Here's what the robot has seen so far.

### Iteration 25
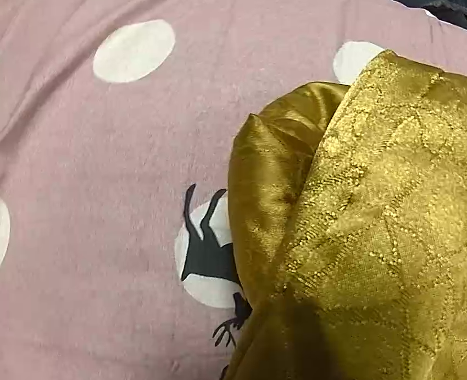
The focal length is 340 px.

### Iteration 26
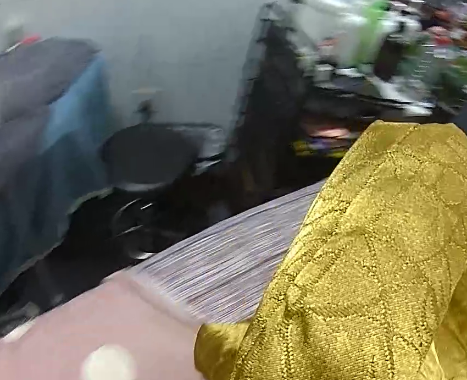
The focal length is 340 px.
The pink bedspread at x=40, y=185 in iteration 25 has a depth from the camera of 9.0 in.
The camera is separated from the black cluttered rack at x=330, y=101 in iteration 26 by 26.2 in.
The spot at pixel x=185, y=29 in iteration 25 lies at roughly 10.9 in from the camera.
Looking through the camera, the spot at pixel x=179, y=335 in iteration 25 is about 7.2 in away.
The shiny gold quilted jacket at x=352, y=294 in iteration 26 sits 2.8 in from the camera.
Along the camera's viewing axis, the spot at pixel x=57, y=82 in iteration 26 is 28.0 in out.
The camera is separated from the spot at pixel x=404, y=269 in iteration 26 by 2.9 in.
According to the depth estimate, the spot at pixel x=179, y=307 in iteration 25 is 7.5 in from the camera.
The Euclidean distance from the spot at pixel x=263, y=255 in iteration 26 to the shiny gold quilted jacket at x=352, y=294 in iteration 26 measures 15.8 in.
